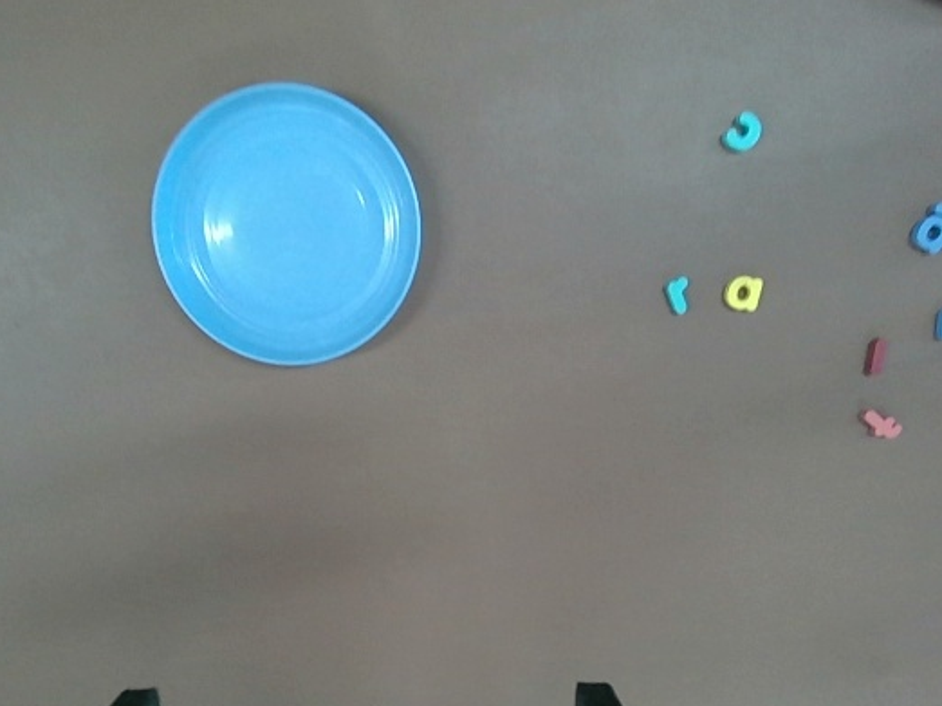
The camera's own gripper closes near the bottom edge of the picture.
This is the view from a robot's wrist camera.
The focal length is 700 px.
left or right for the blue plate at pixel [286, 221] left
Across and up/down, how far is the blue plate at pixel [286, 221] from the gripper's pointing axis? 3.5 inches to the left; 7.6 inches up
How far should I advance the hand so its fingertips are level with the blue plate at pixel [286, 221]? approx. 14.9 inches
